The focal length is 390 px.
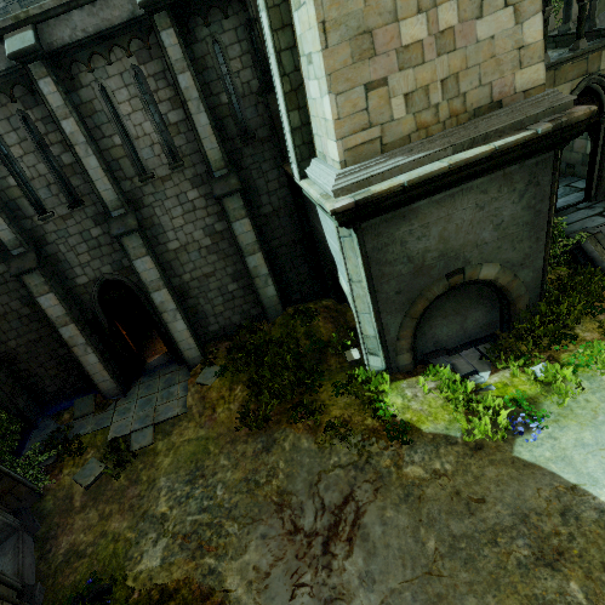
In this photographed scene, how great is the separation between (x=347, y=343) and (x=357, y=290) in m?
2.86

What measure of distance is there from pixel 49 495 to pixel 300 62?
13.1 metres

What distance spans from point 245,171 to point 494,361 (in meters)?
8.84

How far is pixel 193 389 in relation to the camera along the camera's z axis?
12.5 m

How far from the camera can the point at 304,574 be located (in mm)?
7065

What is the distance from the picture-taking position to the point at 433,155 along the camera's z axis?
26.4 ft

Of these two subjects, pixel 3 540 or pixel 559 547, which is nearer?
pixel 559 547

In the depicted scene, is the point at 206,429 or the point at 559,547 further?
the point at 206,429

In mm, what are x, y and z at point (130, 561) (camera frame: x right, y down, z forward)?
(-3906, 5870, 8113)

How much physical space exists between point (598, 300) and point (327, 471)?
7.98 metres

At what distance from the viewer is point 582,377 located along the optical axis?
29.0 ft

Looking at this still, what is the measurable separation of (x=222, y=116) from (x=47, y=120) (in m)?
4.64

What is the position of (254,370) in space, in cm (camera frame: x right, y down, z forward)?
(-157, 217, 1202)

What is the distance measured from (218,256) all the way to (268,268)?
1.77m

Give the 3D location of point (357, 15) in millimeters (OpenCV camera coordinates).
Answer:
(891, -4870, 7095)

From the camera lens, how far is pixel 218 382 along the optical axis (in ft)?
39.6

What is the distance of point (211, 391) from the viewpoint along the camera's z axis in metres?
11.9

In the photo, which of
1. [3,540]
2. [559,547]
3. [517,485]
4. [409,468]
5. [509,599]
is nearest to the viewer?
[509,599]

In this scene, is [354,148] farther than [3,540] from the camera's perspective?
No

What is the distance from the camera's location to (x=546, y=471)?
753 centimetres

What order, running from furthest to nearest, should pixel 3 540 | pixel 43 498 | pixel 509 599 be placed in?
pixel 43 498 → pixel 3 540 → pixel 509 599

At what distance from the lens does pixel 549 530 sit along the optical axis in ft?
22.0

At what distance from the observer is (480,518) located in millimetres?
7178
